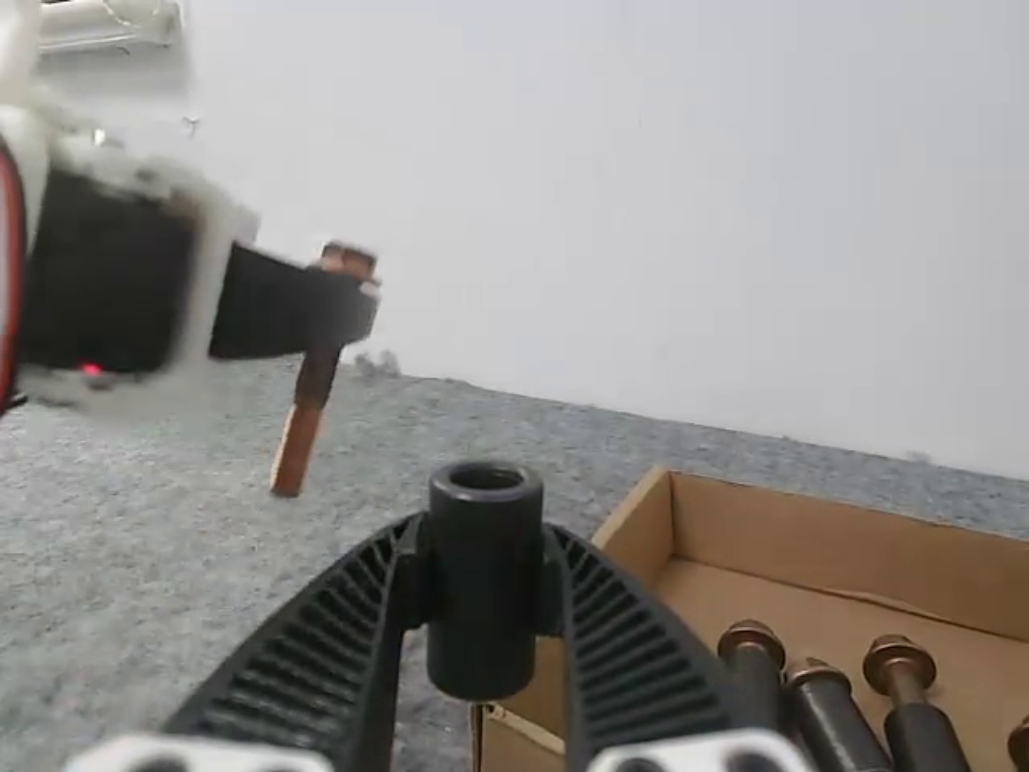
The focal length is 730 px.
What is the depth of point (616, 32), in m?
0.398
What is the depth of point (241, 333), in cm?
13.4
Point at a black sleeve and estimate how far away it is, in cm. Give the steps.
Pixel: (484, 597)
Opposite edges: (485, 460), (490, 699)
Size in pixels = √((490 - 485)² + (699 - 460)²) = 239 px
Physical size ≈ 3.8 cm
Distance = focal length × physical size / size in pixels = 730 × 3.8 / 239 = 11.6 cm
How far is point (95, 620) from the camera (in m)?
0.276
